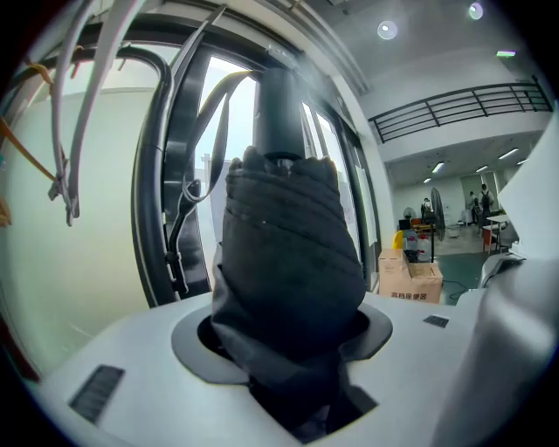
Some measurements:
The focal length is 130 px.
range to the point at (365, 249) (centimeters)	131.1
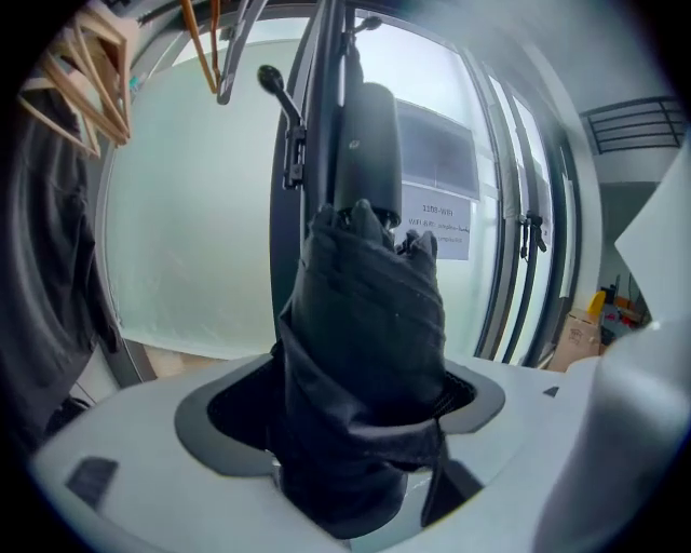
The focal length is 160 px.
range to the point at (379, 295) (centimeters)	6.4
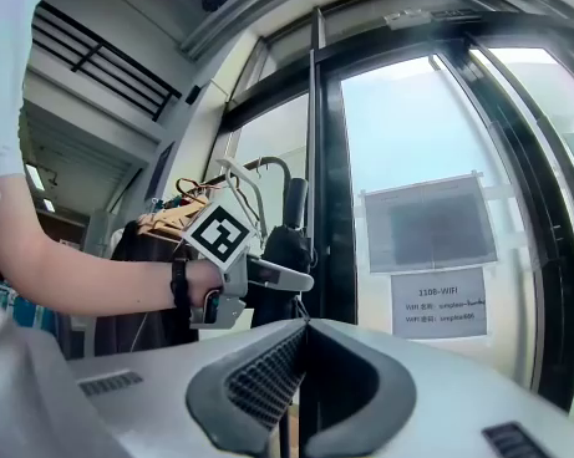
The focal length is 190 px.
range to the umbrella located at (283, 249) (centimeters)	28.8
